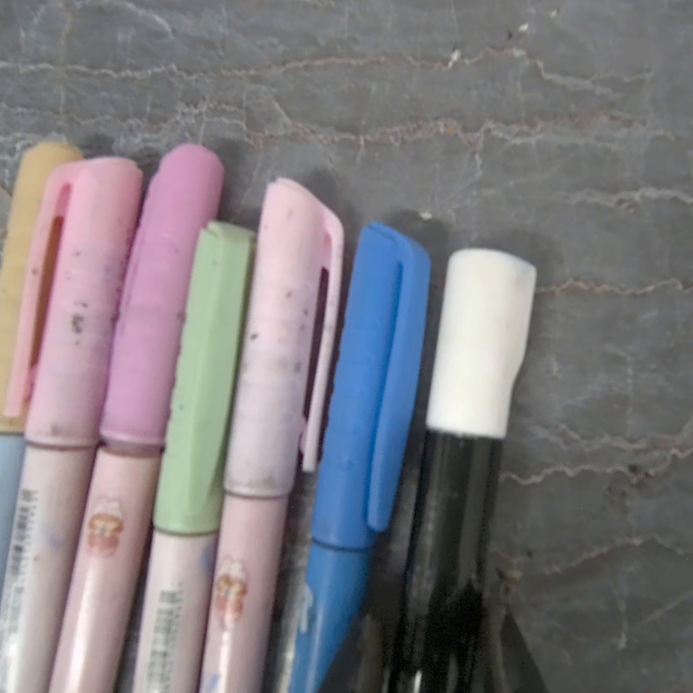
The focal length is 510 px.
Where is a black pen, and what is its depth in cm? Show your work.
Pixel: (488, 299)
Edges: (412, 527), (486, 538)
Apparent span = sqrt((486 - 412)**2 + (538 - 527)**2) = 75 px
True span ~ 1.3 cm
Depth = focal length * true span / apparent span = 510 * 1.3 / 75 = 8.8 cm
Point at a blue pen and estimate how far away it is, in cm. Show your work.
Pixel: (378, 367)
Edges: (318, 488), (394, 501)
Apparent span = sqrt((394 - 318)**2 + (501 - 488)**2) = 77 px
True span ~ 1.4 cm
Depth = focal length * true span / apparent span = 510 * 1.4 / 77 = 9.3 cm
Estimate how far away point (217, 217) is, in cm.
11.5
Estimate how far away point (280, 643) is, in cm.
10.3
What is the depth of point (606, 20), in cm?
10.8
